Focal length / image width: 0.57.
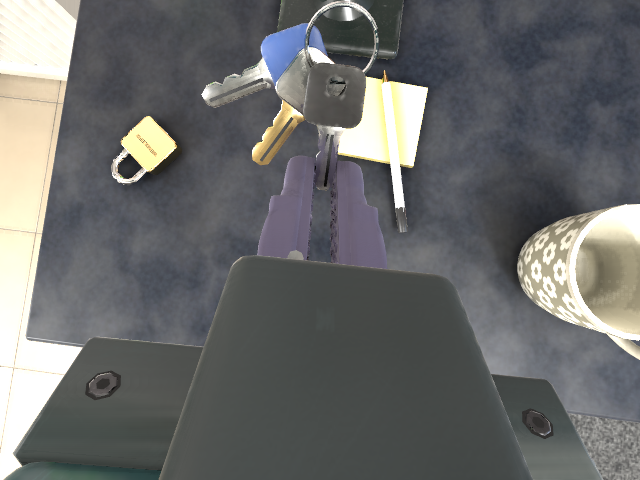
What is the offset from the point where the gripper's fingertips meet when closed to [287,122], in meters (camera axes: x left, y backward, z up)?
(0.014, 0.018, 0.018)

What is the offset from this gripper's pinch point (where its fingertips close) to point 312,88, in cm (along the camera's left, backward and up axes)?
(0.4, 2.8, 2.8)

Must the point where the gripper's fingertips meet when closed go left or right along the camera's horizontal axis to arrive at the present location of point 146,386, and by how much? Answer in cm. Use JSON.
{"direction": "left", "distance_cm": 2.8}

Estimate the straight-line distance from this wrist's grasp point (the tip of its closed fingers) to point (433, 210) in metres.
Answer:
0.196

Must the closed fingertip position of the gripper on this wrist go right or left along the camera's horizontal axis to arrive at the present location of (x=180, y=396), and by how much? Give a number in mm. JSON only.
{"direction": "left", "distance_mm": 22}

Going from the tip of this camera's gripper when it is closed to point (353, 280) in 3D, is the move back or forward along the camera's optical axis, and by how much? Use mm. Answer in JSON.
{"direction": "back", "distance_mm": 117}

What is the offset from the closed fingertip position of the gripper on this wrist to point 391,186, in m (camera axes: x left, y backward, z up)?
(-0.063, -0.170, 0.020)

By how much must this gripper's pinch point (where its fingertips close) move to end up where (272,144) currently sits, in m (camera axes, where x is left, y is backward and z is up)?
(0.021, 0.012, 0.011)

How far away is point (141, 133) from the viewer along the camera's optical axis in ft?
1.080

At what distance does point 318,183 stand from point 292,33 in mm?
57

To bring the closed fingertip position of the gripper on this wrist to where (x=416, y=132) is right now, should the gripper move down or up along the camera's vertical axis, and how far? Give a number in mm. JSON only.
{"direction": "up", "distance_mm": 67}

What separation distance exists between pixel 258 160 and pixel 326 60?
0.048 meters

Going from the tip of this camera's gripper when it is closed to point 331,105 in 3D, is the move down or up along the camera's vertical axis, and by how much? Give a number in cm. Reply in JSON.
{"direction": "up", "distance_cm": 2.3}

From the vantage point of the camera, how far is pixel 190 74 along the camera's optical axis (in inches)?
13.64

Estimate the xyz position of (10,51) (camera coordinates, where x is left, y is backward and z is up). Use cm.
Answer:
(76.4, -92.6, 46.5)

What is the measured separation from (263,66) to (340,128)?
0.120 feet

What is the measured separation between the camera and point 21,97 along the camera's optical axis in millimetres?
1298

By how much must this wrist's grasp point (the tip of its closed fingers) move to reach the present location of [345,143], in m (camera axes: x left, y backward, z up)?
(-0.021, -0.166, 0.057)

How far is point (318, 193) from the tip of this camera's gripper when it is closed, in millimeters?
172

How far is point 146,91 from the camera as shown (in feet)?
1.137
